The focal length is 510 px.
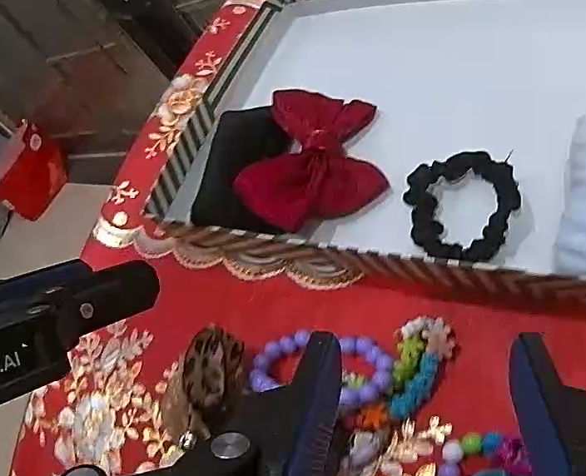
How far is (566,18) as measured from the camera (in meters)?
0.275

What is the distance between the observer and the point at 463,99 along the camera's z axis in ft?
0.944

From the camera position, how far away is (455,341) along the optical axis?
223 millimetres

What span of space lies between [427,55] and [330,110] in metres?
0.078

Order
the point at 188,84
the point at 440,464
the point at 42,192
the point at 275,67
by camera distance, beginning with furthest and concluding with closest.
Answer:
the point at 42,192
the point at 188,84
the point at 275,67
the point at 440,464

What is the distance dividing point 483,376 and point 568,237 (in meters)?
0.073

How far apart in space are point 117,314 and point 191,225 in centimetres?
12.8

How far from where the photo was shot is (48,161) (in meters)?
2.302

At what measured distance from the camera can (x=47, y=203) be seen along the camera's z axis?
7.724 feet

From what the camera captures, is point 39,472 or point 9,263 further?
point 9,263

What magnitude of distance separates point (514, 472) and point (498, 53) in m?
0.247

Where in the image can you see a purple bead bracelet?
(278, 362)

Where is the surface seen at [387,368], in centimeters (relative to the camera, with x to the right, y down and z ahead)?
(4.1, 5.9, 22.5)

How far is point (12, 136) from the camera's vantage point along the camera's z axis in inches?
93.32

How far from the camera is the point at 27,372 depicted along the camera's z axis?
0.383 ft

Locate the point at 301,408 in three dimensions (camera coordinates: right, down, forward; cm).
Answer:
(0.1, 3.3, 9.6)

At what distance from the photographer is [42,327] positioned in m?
0.121

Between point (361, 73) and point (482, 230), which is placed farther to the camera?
point (361, 73)
